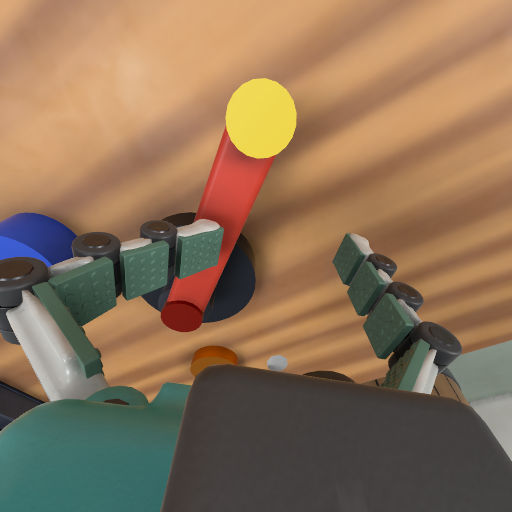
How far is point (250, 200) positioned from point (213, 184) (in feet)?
0.065

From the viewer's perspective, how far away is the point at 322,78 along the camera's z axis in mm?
147

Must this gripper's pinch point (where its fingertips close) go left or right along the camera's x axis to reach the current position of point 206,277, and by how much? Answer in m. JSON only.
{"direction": "left", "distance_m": 0.030}

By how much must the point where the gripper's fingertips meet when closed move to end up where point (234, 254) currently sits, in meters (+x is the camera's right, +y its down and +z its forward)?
(-0.016, 0.012, 0.041)

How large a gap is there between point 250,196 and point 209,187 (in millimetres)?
21

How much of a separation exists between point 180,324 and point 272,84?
0.149 metres

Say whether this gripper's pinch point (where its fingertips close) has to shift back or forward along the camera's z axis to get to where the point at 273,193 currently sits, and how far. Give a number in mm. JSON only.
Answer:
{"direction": "forward", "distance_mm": 37}

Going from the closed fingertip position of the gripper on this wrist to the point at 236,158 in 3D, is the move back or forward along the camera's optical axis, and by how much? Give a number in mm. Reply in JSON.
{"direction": "back", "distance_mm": 33}

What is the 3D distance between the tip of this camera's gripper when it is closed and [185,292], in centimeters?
6.0

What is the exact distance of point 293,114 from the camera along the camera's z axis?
98 millimetres

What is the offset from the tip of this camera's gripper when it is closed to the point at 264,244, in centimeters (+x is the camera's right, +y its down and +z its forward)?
(0.7, 0.4, 6.1)

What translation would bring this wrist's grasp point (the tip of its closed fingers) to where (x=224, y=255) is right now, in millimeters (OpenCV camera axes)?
(-18, 13, -3)

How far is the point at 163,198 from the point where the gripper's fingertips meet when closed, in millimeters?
85

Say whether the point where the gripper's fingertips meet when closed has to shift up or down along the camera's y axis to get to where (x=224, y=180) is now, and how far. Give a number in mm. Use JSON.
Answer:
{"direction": "up", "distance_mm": 23}

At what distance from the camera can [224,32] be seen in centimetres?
13.6

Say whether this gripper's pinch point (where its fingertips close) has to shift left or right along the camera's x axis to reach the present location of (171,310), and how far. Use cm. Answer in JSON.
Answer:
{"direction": "left", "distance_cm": 5.6}

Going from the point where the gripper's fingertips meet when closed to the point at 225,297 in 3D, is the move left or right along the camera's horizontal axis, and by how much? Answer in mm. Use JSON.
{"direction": "left", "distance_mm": 26}

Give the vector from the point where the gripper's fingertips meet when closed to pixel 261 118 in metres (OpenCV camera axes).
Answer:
(0.002, -0.040, -0.050)

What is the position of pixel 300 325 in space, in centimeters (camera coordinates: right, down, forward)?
(4.7, 7.3, 26.6)

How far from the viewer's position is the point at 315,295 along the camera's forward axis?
0.794 ft
